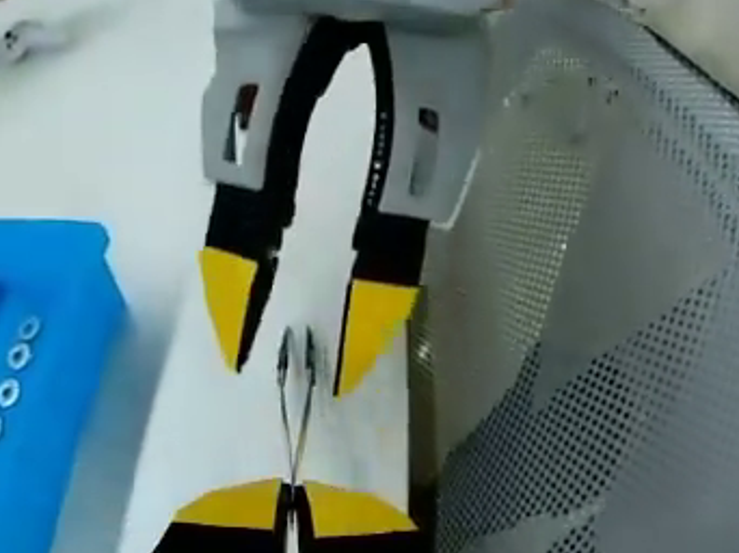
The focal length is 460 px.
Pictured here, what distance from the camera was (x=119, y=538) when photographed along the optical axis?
0.470 ft

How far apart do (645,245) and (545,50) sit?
12.5 centimetres

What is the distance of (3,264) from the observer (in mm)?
198

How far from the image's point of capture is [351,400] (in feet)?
0.651

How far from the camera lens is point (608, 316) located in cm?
19.4

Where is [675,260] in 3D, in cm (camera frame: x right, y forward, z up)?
(12.9, 16.0, 0.5)

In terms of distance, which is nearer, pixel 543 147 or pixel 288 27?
pixel 288 27

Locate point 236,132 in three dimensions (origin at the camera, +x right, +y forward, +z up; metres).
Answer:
(-0.041, 0.133, 0.045)

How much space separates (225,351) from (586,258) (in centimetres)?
17.2

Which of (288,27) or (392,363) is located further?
(392,363)

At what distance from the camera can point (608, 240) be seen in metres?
0.198

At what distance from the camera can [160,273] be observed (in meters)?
0.234

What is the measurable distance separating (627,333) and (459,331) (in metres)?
0.091

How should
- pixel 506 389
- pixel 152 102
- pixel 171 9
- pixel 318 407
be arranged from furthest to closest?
pixel 171 9 → pixel 152 102 → pixel 506 389 → pixel 318 407

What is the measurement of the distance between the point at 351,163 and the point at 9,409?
261 mm

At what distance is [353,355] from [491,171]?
6.44 inches

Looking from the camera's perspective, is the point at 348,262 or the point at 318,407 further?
the point at 348,262

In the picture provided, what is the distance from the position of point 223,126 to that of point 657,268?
0.181m

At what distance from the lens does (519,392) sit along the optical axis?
21.8cm

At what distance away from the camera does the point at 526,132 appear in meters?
0.244

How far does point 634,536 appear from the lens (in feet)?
0.469

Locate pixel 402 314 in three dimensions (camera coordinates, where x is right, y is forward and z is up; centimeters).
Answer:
(1.1, 14.6, -1.2)

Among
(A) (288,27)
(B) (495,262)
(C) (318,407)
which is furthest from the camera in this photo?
(B) (495,262)
